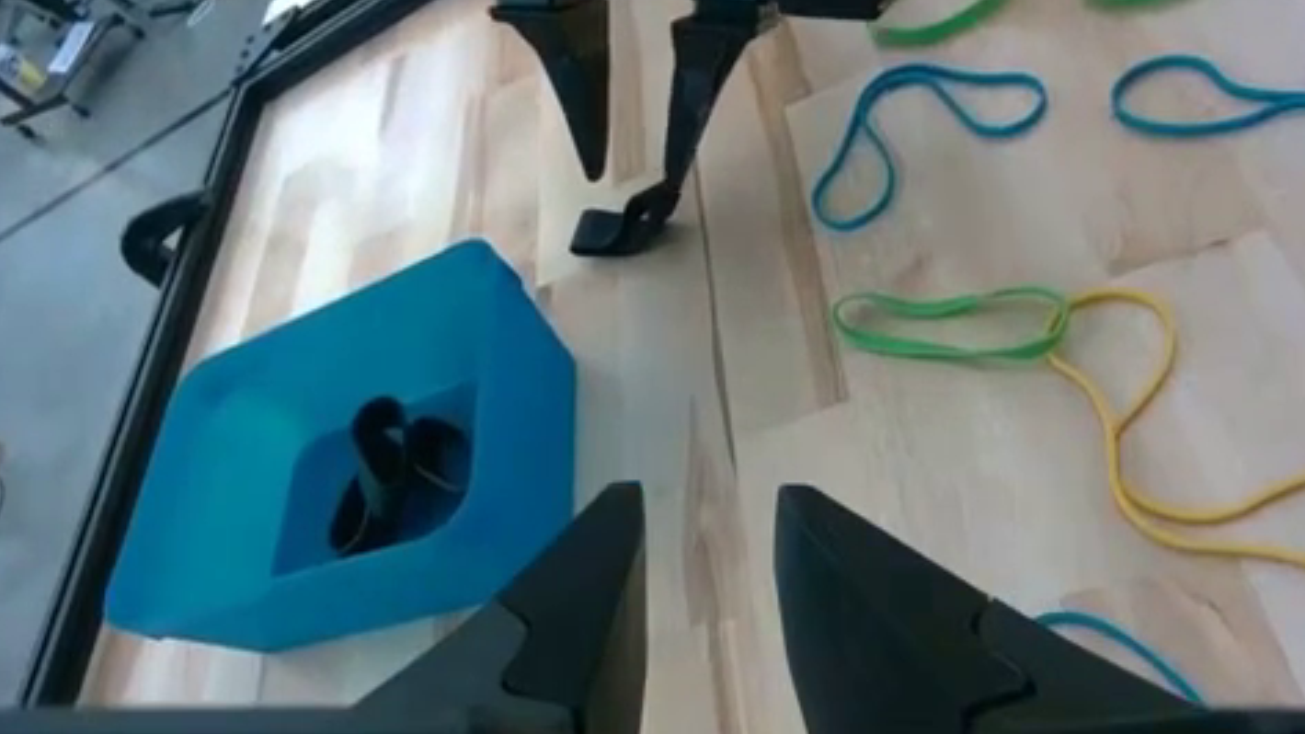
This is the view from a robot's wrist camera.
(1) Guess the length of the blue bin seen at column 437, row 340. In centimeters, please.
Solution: Around 20.0 centimeters long.
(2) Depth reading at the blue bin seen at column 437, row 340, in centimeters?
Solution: Roughly 38.5 centimeters from the viewpoint.
